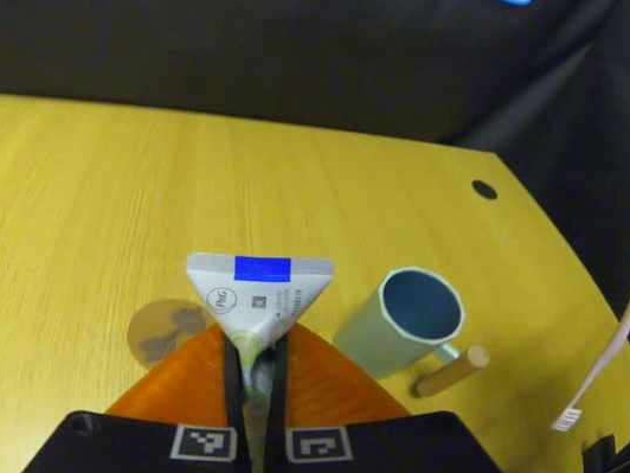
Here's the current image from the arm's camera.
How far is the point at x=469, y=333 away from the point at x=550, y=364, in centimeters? 14.5 cm
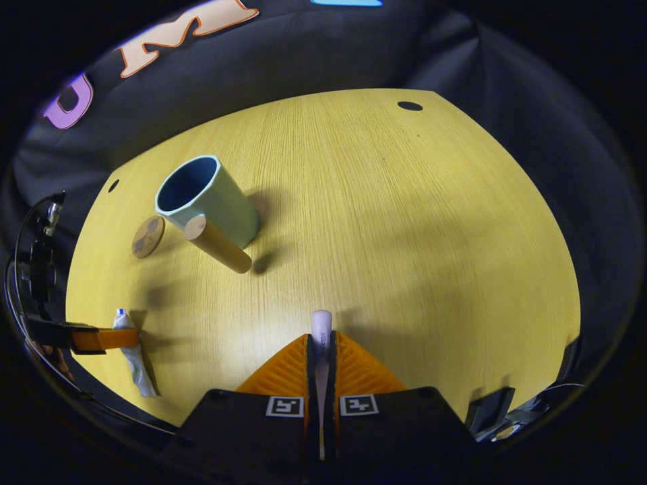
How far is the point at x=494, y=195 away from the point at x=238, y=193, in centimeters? 31.9 cm
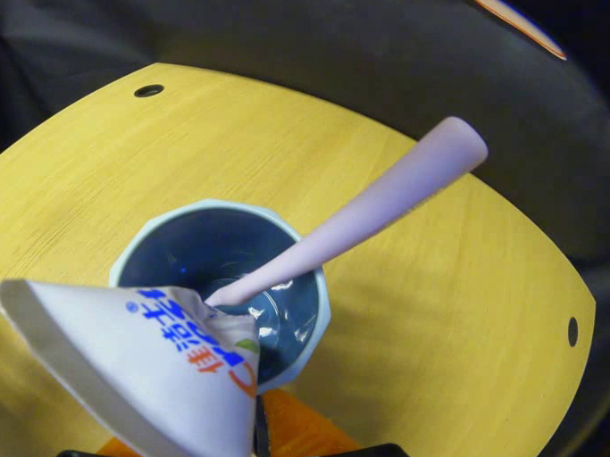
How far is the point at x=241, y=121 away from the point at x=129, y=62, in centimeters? 30.5 cm
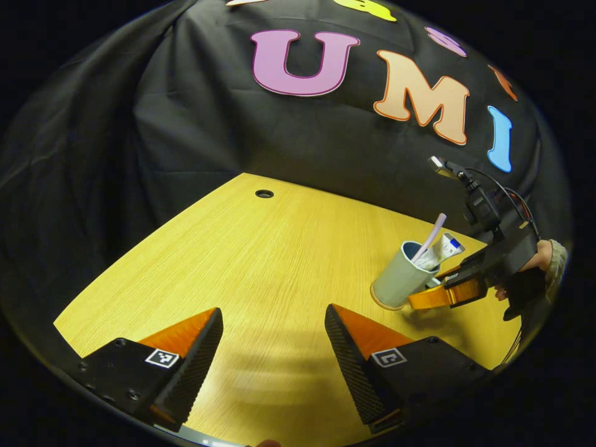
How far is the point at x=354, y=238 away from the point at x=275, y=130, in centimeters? 42.9 cm
